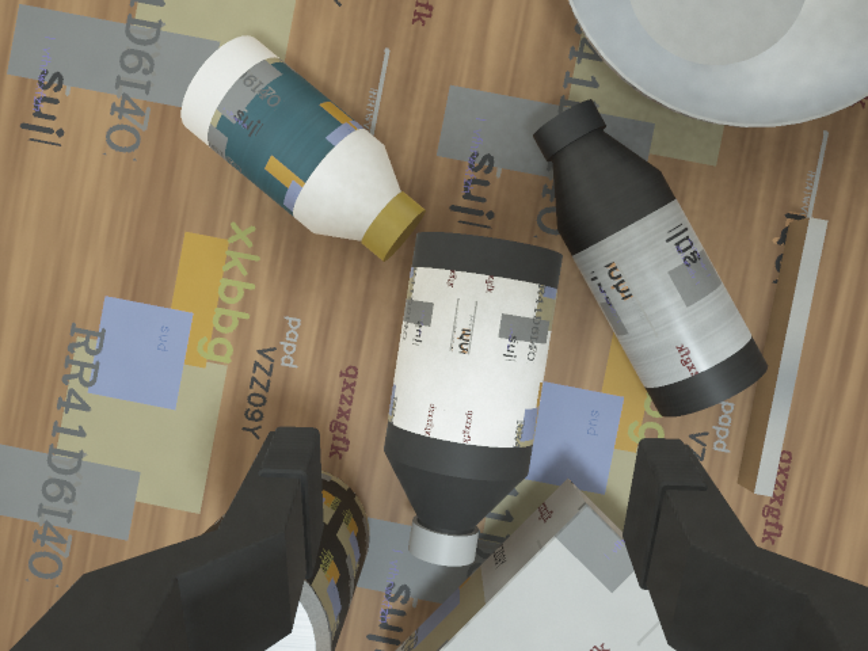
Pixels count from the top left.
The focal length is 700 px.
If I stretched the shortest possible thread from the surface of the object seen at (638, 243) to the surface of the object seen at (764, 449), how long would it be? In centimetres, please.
1.2
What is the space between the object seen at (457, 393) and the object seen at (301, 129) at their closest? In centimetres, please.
0.5
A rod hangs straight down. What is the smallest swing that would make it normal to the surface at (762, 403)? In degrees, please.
90
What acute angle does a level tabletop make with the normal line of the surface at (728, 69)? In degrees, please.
56
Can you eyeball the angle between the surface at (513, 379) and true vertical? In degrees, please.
59
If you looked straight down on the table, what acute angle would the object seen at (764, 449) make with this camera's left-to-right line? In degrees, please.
79
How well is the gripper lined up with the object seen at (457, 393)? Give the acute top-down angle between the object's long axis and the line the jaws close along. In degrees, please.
83
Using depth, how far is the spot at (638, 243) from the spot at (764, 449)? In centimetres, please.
11.8
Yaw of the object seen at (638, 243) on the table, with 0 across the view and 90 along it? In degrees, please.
61
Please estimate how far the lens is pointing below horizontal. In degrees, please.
88
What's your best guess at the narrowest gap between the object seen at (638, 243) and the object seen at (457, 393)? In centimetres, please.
0.6
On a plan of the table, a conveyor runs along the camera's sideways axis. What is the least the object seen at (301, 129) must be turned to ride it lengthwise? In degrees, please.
40
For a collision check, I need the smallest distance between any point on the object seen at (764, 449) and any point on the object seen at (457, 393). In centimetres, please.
10.7
